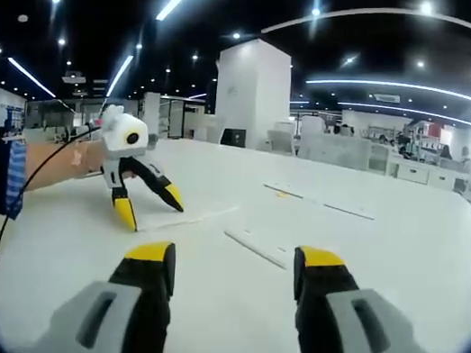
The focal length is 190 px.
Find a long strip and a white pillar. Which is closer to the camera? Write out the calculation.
Long strip: at (185, 218), depth ≈ 26.1 cm
White pillar: at (252, 99), depth ≈ 299.2 cm
Depths: 26.1 < 299.2
Answer: long strip
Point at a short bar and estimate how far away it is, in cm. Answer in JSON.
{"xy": [254, 248], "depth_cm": 19.9}
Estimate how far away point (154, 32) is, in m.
2.70
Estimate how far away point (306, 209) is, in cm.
30.6
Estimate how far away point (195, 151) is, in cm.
88.4
